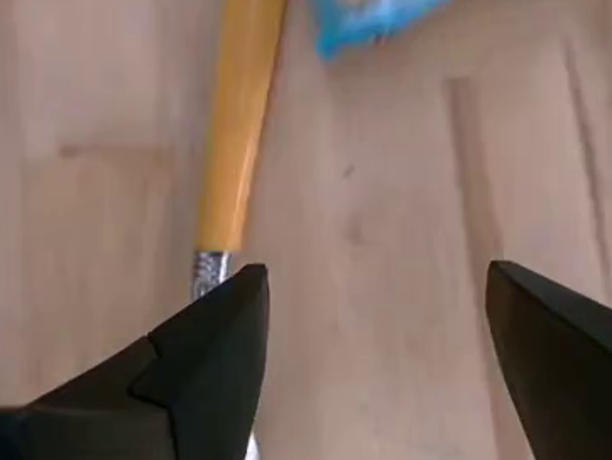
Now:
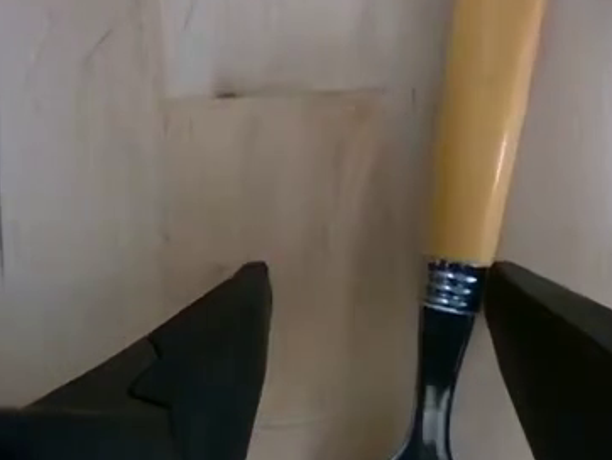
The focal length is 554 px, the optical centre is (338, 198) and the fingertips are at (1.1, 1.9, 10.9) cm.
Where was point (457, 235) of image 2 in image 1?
[215, 232]
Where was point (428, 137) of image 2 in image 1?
[203, 174]
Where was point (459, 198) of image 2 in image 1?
[216, 208]
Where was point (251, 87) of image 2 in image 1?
[83, 148]
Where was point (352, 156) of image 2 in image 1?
[153, 189]
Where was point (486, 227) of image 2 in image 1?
[233, 223]
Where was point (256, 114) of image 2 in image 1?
[87, 166]
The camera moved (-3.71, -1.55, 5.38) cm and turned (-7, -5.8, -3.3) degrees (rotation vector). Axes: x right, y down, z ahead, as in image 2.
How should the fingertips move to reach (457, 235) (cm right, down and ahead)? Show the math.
In image 1: (215, 232)
Lens distortion: small
Without the rotation = (215, 232) rotated by (7, 5.8, 3.3) degrees = (273, 159)
Shift in x = 273 - 457 = -184 px
Pixels from centre = 273 - 338 = -65 px
Depth = (focal length · move right - pixels from centre · move ahead) / shift = (554 · (-3.71) - (-65) · 5.38) / (-184) = (-2055.34 - (-349.7)) / (-184) = -1705.64 / (-184) = 9.3 cm
Right of the camera = (x - centre x) · depth / focal length = (457 - 338) · 9.3 / 554 = 2.0 cm
Down from the camera = (y - centre y) · depth / focal length = (235 - 198) · 9.3 / 554 = 0.6 cm
From the fingertips = (right, down, depth) - fingertips = (2.0, 0.6, 9.3) - (1.1, 1.9, 10.9) = (0.9, -1.3, -1.6) cm
Would the fingertips close on that exact spot? maybe
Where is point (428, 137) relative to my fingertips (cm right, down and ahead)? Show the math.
In image 1: (203, 174)
Lens distortion: small
Without the rotation = (203, 174) rotated by (7, 5.8, 3.3) degrees = (263, 100)
Shift in x = 263 - 428 = -165 px
Pixels from centre = 263 - 338 = -75 px
Depth = (focal length · move right - pixels from centre · move ahead) / shift = (554 · (-3.71) - (-75) · 5.38) / (-165) = (-2055.34 - (-403.5)) / (-165) = -1651.84 / (-165) = 10.0 cm
Right of the camera = (x - centre x) · depth / focal length = (428 - 338) · 10.0 / 554 = 1.6 cm
Down from the camera = (y - centre y) · depth / focal length = (137 - 198) · 10.0 / 554 = -1.1 cm
From the fingertips = (right, down, depth) - fingertips = (1.6, -1.1, 10.0) - (1.1, 1.9, 10.9) = (0.5, -3.0, -0.9) cm
Would the fingertips close on that exact spot? no
